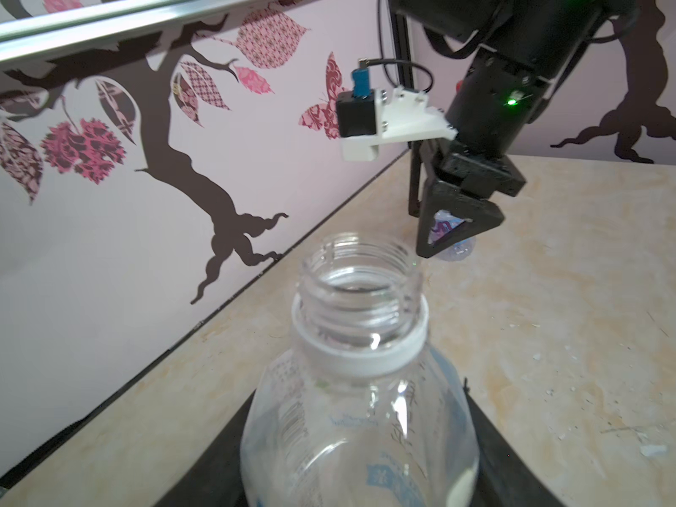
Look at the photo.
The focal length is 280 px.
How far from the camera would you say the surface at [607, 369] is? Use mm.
The camera is 287 mm from the surface at [607, 369].
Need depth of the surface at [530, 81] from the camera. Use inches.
Estimated at 7.0 in.
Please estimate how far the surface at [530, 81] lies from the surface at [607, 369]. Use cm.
They're about 29.4 cm apart.
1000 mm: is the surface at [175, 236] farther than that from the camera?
no
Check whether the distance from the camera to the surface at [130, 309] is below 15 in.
no
